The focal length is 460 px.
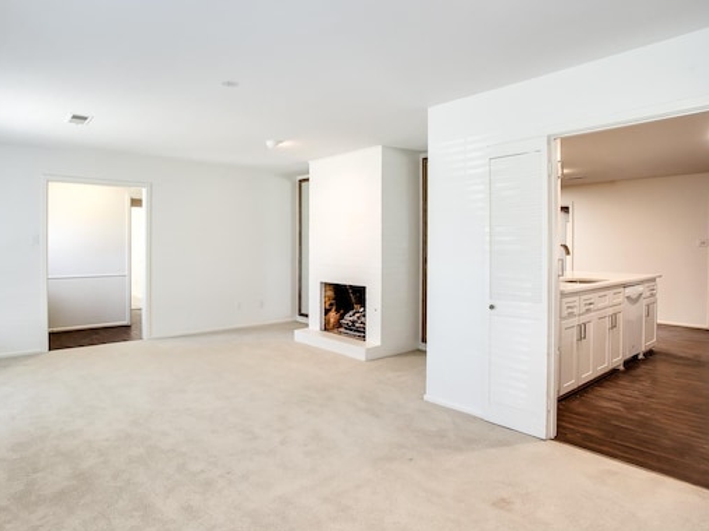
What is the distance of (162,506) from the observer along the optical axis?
228 cm

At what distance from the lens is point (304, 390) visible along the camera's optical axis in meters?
4.15

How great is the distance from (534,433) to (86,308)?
262 inches

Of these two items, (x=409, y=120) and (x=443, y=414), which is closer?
(x=443, y=414)

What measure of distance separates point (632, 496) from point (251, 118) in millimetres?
3841

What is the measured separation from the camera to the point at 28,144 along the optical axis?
508 cm

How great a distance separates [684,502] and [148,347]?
5.30 metres

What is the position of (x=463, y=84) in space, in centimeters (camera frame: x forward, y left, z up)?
(336, -77, 130)

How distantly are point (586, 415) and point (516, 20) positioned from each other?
292cm

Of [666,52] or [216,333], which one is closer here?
[666,52]

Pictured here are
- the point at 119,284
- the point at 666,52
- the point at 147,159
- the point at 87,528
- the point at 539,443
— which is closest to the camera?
the point at 87,528

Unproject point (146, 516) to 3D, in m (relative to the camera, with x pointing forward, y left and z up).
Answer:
(2.20, 1.01, -1.21)

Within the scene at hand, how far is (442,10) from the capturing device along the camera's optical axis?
2.27 metres

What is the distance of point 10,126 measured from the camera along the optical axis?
4.27m

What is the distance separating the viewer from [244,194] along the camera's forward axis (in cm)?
709

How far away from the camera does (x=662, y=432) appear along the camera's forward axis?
345cm

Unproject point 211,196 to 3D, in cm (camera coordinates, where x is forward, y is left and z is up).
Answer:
(670, 211, 102)

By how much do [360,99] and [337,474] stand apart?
2.72 metres

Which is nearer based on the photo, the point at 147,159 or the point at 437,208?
the point at 437,208

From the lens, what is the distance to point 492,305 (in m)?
3.54

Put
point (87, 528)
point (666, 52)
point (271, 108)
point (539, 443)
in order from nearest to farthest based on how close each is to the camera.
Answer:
1. point (87, 528)
2. point (666, 52)
3. point (539, 443)
4. point (271, 108)

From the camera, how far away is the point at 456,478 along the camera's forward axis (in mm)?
2676

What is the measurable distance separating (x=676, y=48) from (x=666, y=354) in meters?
4.34
